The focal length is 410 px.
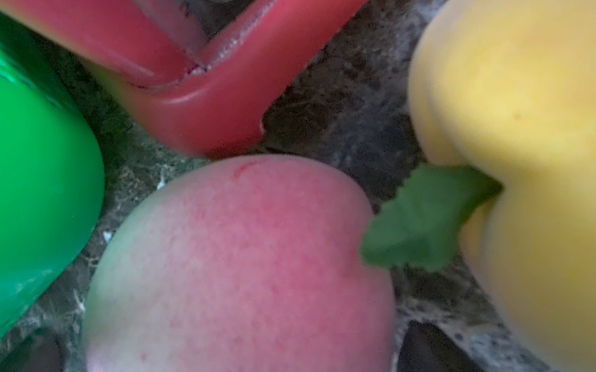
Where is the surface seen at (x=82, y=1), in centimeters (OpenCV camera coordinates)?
(-3.7, -2.9, 6.3)

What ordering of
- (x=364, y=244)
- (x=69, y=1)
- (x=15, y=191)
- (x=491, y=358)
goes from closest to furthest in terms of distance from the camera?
(x=69, y=1)
(x=364, y=244)
(x=15, y=191)
(x=491, y=358)

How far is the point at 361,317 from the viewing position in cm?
9.3

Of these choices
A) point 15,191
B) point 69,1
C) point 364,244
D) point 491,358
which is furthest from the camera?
point 491,358

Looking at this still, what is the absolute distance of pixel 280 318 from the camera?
0.09 meters

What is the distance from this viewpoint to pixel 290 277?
88 mm

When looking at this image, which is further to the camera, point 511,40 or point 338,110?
point 338,110

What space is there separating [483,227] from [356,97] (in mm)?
66

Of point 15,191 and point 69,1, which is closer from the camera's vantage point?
point 69,1

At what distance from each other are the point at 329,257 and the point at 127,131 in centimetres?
11.2

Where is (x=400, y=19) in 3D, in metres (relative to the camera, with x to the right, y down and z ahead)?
(0.035, -0.054, 0.143)

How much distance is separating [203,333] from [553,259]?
6.2 cm

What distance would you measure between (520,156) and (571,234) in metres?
0.01

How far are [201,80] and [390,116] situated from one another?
70 mm

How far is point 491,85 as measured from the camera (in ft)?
0.25

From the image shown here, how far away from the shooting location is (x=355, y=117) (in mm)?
146

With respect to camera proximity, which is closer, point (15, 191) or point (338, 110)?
point (15, 191)

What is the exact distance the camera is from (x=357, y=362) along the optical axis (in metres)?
0.09

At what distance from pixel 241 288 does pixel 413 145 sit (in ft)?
0.27

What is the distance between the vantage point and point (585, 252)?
7.2 centimetres

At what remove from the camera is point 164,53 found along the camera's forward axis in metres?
0.09

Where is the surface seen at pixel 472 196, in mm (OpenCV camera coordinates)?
(34, 1, 91)

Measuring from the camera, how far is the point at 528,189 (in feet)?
0.25
